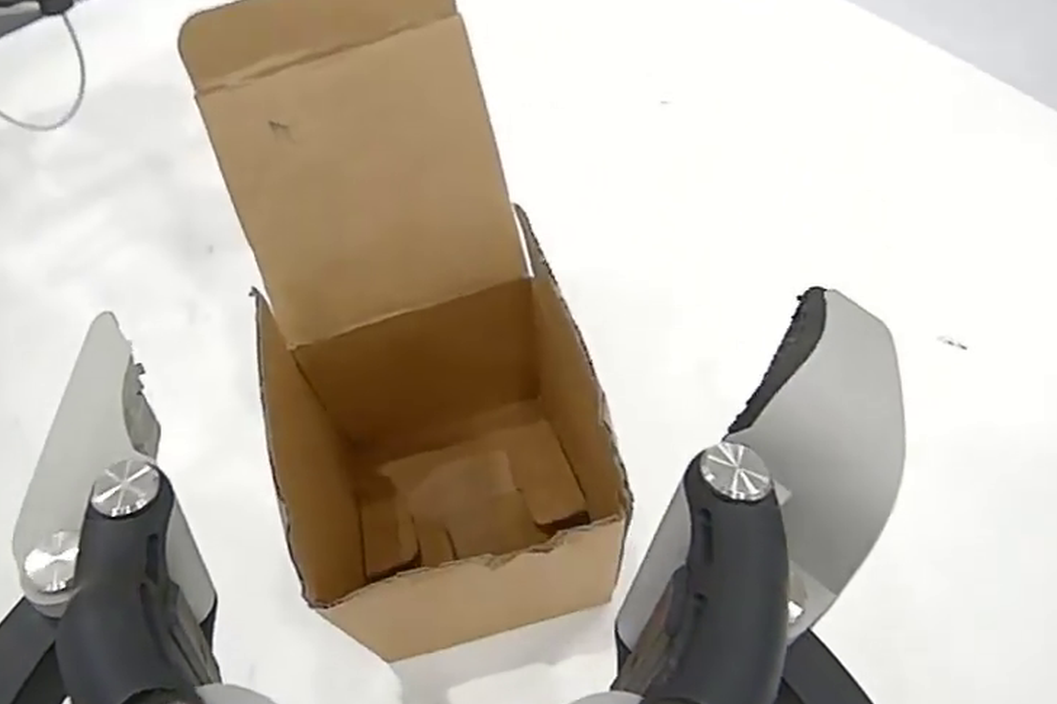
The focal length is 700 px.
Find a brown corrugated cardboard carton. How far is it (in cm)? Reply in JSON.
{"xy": [450, 482], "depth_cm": 26.9}
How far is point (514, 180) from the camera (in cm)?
35.7
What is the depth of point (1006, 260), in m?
0.283
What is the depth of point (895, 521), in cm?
23.5
